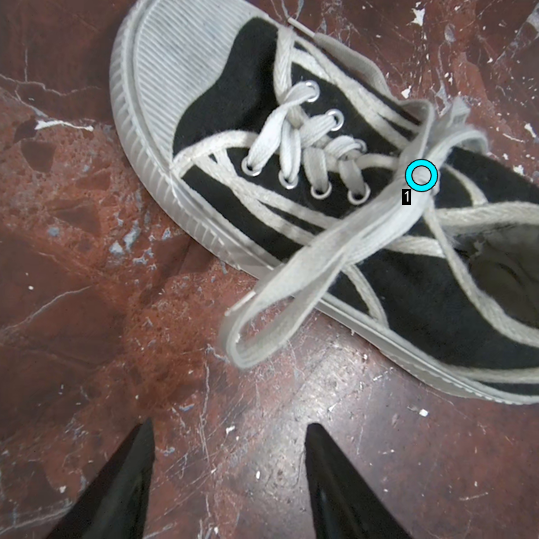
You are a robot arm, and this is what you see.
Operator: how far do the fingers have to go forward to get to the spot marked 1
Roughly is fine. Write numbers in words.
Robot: Forty-two millimetres.
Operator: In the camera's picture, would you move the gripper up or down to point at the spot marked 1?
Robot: Up.
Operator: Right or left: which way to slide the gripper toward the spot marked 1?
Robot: Right.
